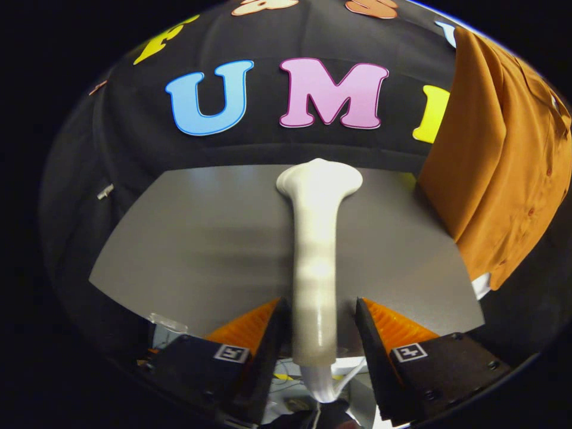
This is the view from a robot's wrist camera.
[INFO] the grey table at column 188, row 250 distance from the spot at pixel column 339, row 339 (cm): 19
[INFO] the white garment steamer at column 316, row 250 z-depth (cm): 16
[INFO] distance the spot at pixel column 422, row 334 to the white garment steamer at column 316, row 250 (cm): 11
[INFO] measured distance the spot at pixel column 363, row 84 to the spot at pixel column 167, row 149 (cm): 75
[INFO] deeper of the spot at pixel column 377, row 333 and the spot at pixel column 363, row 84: spot at pixel column 363, row 84
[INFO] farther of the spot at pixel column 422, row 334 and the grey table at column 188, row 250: grey table at column 188, row 250
